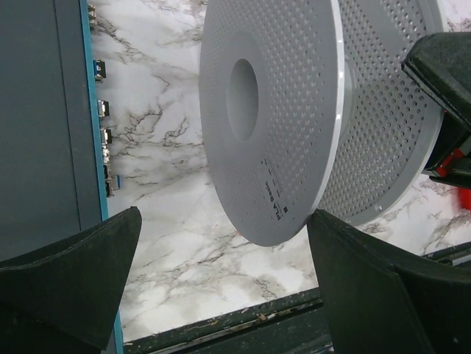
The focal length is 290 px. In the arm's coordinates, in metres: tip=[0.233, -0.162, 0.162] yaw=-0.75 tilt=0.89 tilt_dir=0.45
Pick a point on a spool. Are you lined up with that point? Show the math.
Spool: pixel (280, 119)
Where the gripper would land if it went straight down: (169, 189)
Offset right in the picture ≈ 0.026 m
Offset up in the picture ≈ 0.050 m
Picture right, in the arm's axes = (cos(yaw), sin(yaw)) = (cos(-0.75), sin(-0.75)) = (0.732, -0.682)
Picture up, in the arm's axes = (-sin(yaw), cos(yaw)) = (0.682, 0.732)
Move = offset right × picture right + offset up × picture up = 0.026 × (0.732, -0.682) + 0.050 × (0.682, 0.732) = (0.053, 0.019) m
New position = tip + move = (0.233, -0.162) + (0.053, 0.019) = (0.286, -0.143) m
Length of the move = √(0.053² + 0.019²) = 0.056 m
Lined up (within 0.02 m)? 0.056 ≥ 0.02, so no
